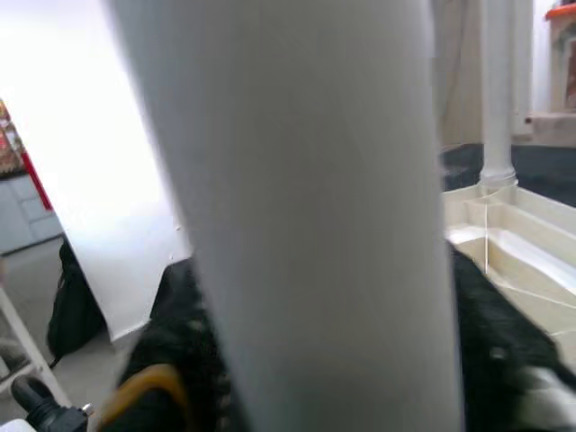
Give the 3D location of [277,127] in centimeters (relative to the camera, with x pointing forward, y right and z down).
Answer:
(4.8, -0.2, -1.1)

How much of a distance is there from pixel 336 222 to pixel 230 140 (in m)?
0.019

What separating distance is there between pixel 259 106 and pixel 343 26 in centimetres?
1.4

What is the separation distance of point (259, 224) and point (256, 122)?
0.048 ft

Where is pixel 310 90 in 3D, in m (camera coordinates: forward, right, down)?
(0.047, 0.003, -0.016)

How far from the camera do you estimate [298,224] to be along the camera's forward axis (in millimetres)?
52

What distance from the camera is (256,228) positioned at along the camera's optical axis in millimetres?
54

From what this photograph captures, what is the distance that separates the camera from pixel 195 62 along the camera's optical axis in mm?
49

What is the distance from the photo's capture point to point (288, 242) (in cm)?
5.3

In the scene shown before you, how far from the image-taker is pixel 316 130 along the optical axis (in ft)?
0.157

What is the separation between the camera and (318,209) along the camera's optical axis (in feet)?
0.167

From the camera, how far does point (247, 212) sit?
0.175ft

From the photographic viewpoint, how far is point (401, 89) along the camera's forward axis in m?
0.051

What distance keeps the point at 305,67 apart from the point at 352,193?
18mm

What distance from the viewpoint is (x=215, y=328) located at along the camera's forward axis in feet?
0.209

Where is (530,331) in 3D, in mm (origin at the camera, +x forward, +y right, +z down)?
(62, 41, 20)
